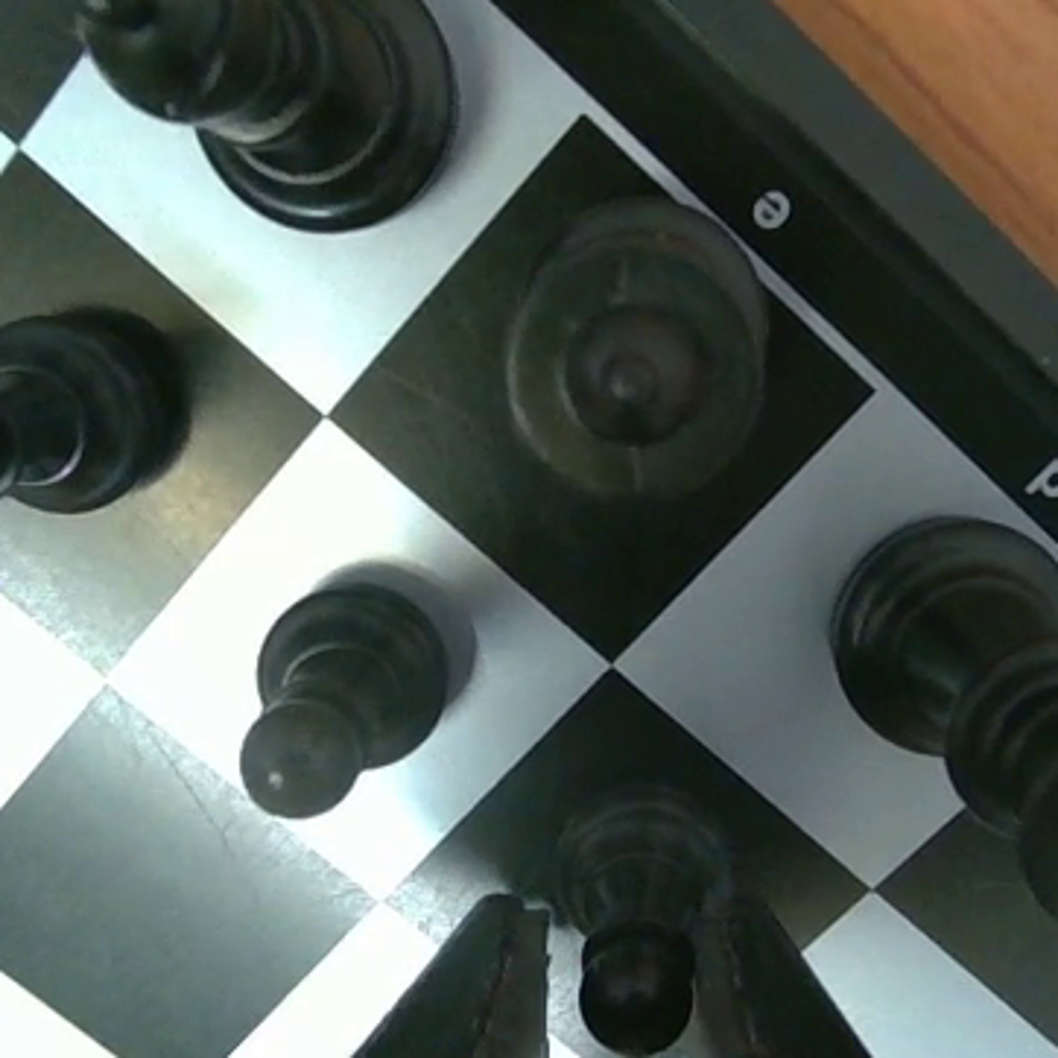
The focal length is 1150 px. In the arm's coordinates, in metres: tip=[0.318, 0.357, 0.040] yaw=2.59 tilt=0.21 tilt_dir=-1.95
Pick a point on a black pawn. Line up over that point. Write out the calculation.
Black pawn: at (65, 416)
Spot straight below the gripper: (628, 959)
Offset right in the image ≈ -0.042 m
Offset up in the image ≈ 0.045 m
Image right, in the arm's axes = (cos(yaw), sin(yaw)) = (cos(2.59), sin(2.59)) = (-0.852, 0.524)
Image up, in the arm's axes = (-sin(yaw), cos(yaw)) = (-0.524, -0.852)
Move = offset right × image right + offset up × image up = -0.042 × (-0.852, 0.524) + 0.045 × (-0.524, -0.852) = (0.012, -0.060) m
Target = tip + move = (0.318, 0.357) + (0.012, -0.060) = (0.330, 0.297) m
Length of the move = √(0.012² + (-0.060)²) = 0.061 m
Lined up before moving (within 0.02 m)? 0.061 ≥ 0.02, so no
